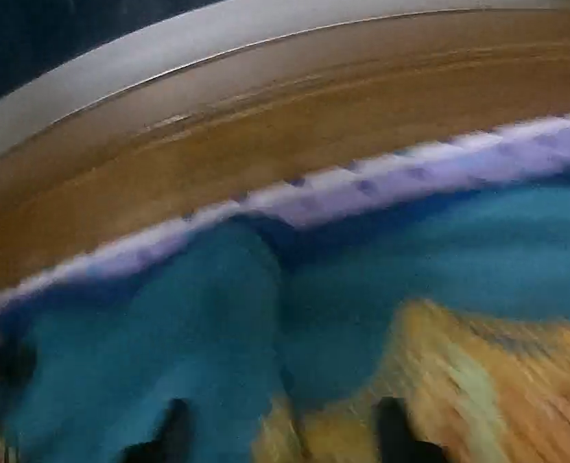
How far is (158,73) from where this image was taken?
38.0 centimetres

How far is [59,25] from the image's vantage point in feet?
1.064

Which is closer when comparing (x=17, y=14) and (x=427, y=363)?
(x=427, y=363)

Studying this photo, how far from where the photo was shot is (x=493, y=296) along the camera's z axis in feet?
0.760

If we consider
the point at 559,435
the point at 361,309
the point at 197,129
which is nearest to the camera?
the point at 559,435

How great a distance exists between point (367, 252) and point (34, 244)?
0.292 metres

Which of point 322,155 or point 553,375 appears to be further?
point 322,155

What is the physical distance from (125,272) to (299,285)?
0.134 meters

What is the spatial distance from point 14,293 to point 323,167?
0.286m

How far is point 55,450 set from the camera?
0.207 meters

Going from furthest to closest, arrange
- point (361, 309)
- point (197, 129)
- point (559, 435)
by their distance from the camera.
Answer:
point (197, 129) > point (361, 309) > point (559, 435)

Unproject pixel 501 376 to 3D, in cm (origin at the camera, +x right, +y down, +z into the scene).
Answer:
(11.9, 7.5, 19.8)

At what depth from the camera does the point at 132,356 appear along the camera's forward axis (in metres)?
0.243

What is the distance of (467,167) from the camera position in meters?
0.312

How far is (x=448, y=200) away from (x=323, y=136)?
11.6 centimetres

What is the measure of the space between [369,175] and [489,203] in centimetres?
9.5

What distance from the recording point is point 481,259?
252 millimetres

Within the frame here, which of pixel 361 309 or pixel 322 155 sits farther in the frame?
pixel 322 155

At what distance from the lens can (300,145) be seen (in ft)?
1.142

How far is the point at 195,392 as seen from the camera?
0.219 m

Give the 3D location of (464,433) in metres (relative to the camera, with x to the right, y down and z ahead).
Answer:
(0.093, 0.099, 0.182)

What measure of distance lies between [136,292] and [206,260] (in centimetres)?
5.7

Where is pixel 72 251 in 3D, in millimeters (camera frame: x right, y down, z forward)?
(-182, 12, 329)
